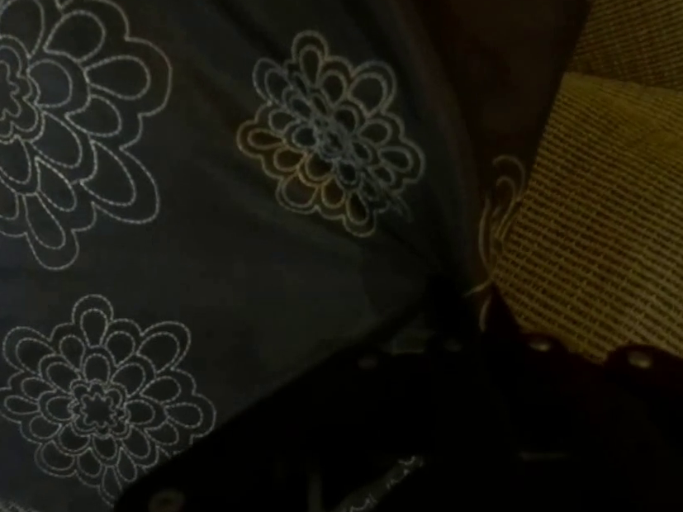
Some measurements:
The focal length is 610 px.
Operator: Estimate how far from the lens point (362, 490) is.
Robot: about 4.7 inches
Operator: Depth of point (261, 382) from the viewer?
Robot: about 6.5 inches
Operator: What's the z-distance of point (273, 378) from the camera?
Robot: about 6.4 inches
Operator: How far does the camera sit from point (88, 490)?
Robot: about 7.7 inches
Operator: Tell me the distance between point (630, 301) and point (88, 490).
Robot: about 8.8 inches
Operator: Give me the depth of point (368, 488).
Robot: about 4.8 inches
